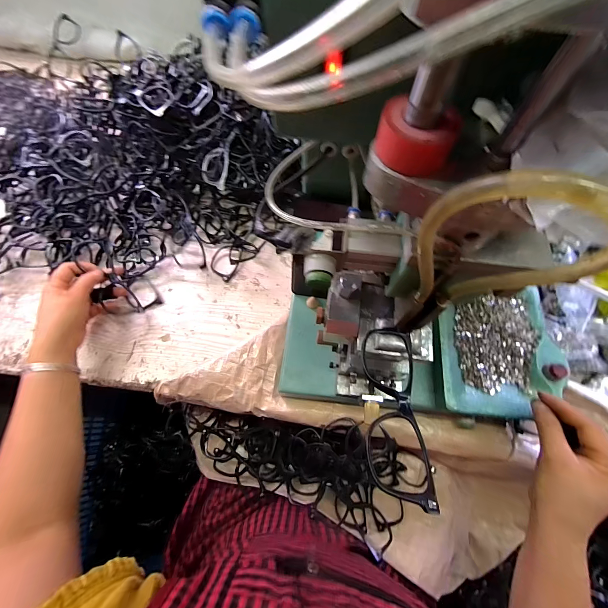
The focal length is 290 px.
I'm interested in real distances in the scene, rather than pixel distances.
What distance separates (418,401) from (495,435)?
0.450 feet

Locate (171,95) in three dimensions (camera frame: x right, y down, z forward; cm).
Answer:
(-22.6, -35.6, 48.7)

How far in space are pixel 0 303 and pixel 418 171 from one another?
2.359 feet

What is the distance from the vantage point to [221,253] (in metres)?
0.55

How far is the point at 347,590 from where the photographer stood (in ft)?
0.87

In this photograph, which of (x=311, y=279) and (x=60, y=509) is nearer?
(x=311, y=279)

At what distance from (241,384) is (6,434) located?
0.898 feet

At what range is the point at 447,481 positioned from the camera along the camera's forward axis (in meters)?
0.53

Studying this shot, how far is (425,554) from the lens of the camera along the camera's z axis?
0.44 meters

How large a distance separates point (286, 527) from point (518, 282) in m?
0.44

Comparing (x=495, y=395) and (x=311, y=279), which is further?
(x=495, y=395)

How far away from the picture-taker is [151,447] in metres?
1.04

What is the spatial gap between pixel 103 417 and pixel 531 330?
131.9cm

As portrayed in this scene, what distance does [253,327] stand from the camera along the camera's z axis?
1.638 ft

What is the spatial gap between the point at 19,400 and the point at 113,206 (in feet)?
1.13

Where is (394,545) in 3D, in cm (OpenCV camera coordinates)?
(13.4, 35.8, 44.0)

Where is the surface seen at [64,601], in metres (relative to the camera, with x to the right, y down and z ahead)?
(-0.172, 0.213, 0.218)

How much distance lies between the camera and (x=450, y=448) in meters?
0.43

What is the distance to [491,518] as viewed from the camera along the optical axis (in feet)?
1.83

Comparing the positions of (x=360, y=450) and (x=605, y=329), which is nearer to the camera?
(x=360, y=450)

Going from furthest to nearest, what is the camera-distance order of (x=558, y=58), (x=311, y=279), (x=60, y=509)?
(x=60, y=509)
(x=311, y=279)
(x=558, y=58)

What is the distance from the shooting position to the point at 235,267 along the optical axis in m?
0.54

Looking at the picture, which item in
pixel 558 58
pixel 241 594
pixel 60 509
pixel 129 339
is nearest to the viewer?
pixel 558 58
